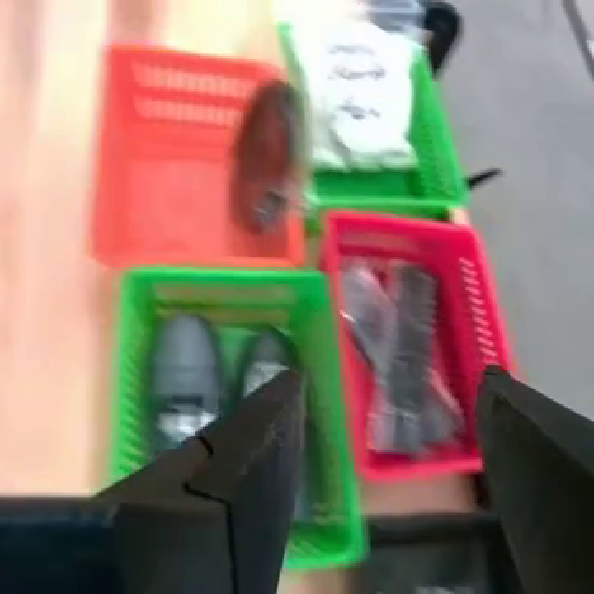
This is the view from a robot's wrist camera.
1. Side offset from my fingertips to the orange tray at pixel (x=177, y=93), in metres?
Best guess: 0.120 m left.
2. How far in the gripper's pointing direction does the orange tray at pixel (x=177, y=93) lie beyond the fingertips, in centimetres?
29.0 cm from the fingertips.
